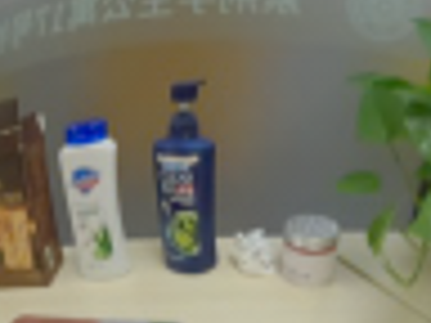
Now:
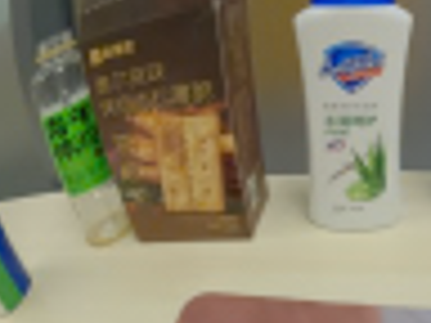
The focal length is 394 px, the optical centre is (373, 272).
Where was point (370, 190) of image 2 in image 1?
[104, 253]
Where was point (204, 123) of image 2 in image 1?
[20, 215]
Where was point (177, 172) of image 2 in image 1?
[10, 244]
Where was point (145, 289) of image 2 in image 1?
out of view
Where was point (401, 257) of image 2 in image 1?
[122, 294]
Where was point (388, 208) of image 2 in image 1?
[119, 264]
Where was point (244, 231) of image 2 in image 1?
[44, 281]
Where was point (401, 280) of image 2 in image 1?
[117, 306]
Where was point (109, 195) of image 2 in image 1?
out of view
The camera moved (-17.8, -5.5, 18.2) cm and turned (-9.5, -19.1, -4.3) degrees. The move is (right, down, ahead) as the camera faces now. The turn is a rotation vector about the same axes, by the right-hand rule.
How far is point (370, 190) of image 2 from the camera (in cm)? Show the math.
Match in image 1: (104, 253)
Lens distortion: too large to triangulate
Depth ≈ 30.3 cm
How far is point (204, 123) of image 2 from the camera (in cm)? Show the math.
Match in image 1: (20, 215)
Lens distortion: too large to triangulate
Depth ≈ 24.7 cm
